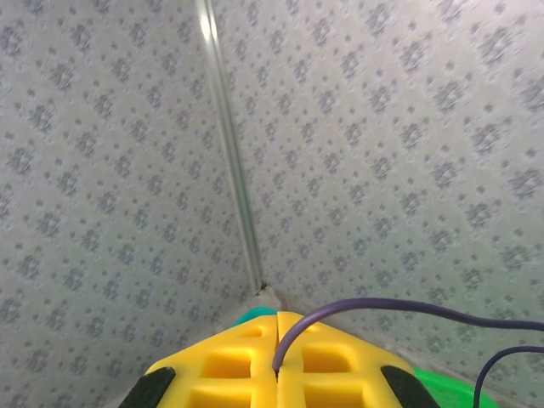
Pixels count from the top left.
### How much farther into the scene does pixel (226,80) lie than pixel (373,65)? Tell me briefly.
Roughly 27.2 cm farther from the camera.

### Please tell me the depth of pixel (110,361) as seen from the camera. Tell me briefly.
78.2 cm from the camera.

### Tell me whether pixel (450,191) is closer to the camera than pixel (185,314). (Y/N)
Y.

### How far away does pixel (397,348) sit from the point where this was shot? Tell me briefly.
Close to 76.5 cm.

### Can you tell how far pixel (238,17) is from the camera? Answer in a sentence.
I'd say 75.1 cm.

